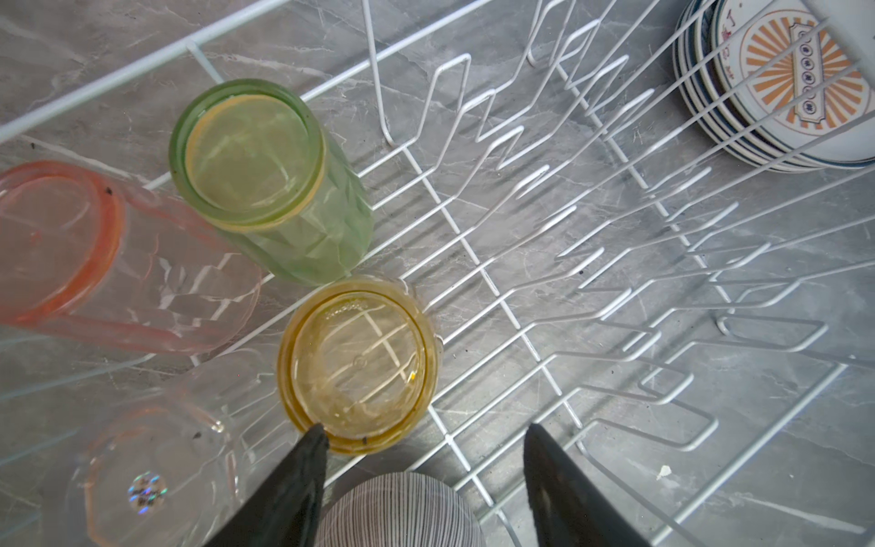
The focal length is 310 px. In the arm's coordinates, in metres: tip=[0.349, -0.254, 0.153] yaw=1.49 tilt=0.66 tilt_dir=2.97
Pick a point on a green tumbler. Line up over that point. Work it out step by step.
Green tumbler: pixel (262, 173)
Spot straight below the gripper: (419, 421)
Offset right in the image ~ -0.066 m
Offset up in the image ~ 0.092 m
Image right, in the arm's axes = (cos(yaw), sin(yaw)) = (cos(1.49), sin(1.49)) = (0.081, 0.997)
Image up, in the arm's axes = (-sin(yaw), cos(yaw)) = (-0.997, 0.081)
Move = offset right * image right + offset up * image up = -0.066 * (0.081, 0.997) + 0.092 * (-0.997, 0.081) = (-0.097, -0.058) m
New position = tip + move = (0.349, -0.254) + (-0.097, -0.058) = (0.252, -0.312) m
Length of the move = sqrt((-0.097)**2 + (-0.058)**2) = 0.113 m
Lined up already (within 0.02 m)? 0.113 >= 0.02, so no
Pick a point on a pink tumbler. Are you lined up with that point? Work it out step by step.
Pink tumbler: pixel (120, 272)
Spot straight below the gripper: (419, 421)
Offset right in the image ~ -0.121 m
Offset up in the image ~ 0.054 m
Image right, in the arm's axes = (cos(yaw), sin(yaw)) = (cos(1.49), sin(1.49)) = (0.081, 0.997)
Image up, in the arm's axes = (-sin(yaw), cos(yaw)) = (-0.997, 0.081)
Move = offset right * image right + offset up * image up = -0.121 * (0.081, 0.997) + 0.054 * (-0.997, 0.081) = (-0.064, -0.116) m
New position = tip + move = (0.349, -0.254) + (-0.064, -0.116) = (0.285, -0.370) m
Length of the move = sqrt((-0.064)**2 + (-0.116)**2) = 0.132 m
Lined up (within 0.02 m)? 0.132 >= 0.02, so no
